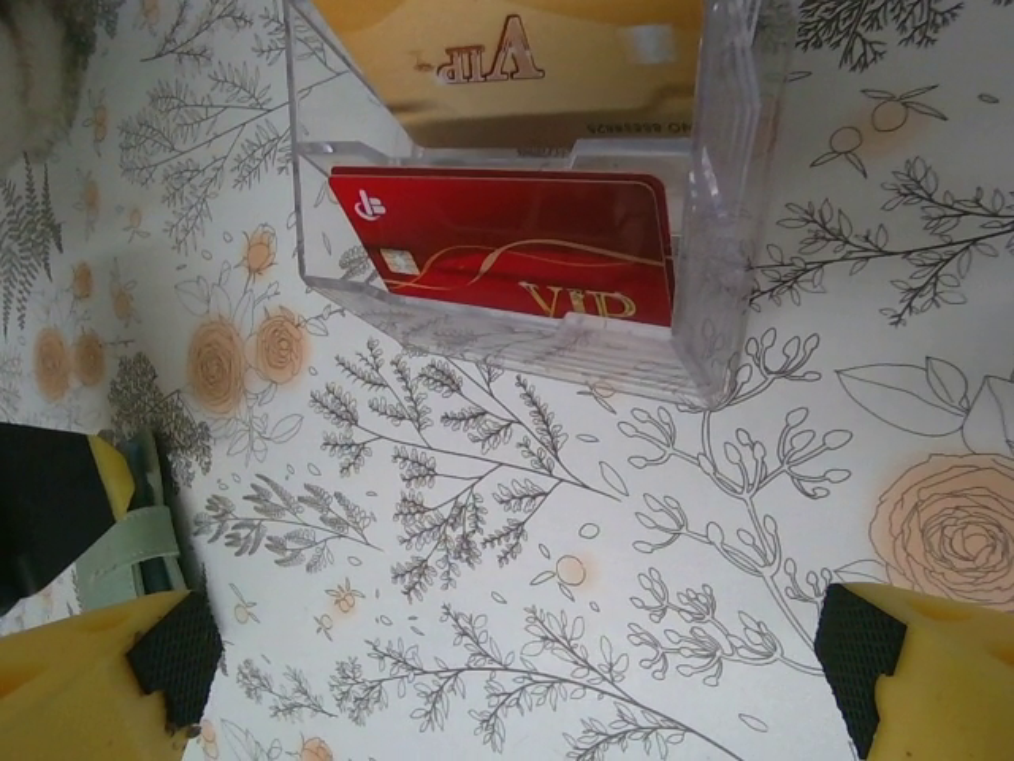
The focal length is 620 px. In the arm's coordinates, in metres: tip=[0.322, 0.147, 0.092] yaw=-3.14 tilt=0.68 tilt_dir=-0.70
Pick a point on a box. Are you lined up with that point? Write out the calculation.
Box: at (721, 191)
Going straight down, the gripper lands at: (677, 510)
Error right in the picture: about 0.019 m
Error up in the picture: about 0.072 m
Picture right, in the arm's axes = (cos(yaw), sin(yaw)) = (cos(-3.14), sin(-3.14)) = (-1.000, -0.002)
Picture up, in the arm's axes = (-sin(yaw), cos(yaw)) = (0.002, -1.000)
Move = error right * picture right + error up * picture up = 0.019 * (-1.000, -0.002) + 0.072 * (0.002, -1.000) = (-0.019, -0.072) m
Goal = tip + move = (0.322, 0.147) + (-0.019, -0.072) = (0.303, 0.075) m
Distance to move = sqrt((-0.019)^2 + (-0.072)^2) = 0.074 m
Lined up (within 0.02 m)? 0.074 >= 0.02, so no
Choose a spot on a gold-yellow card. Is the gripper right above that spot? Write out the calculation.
Gold-yellow card: at (507, 64)
Going straight down, the gripper lands at: (677, 510)
Error right in the picture: about -0.022 m
Error up in the picture: about 0.103 m
Picture right, in the arm's axes = (cos(yaw), sin(yaw)) = (cos(-3.14), sin(-3.14)) = (-1.000, -0.002)
Picture up, in the arm's axes = (-sin(yaw), cos(yaw)) = (0.002, -1.000)
Move = error right * picture right + error up * picture up = -0.022 * (-1.000, -0.002) + 0.103 * (0.002, -1.000) = (0.022, -0.103) m
Goal = tip + move = (0.322, 0.147) + (0.022, -0.103) = (0.344, 0.044) m
Distance to move = sqrt(0.022^2 + (-0.103)^2) = 0.105 m
Lined up (within 0.02 m)? 0.105 >= 0.02, so no
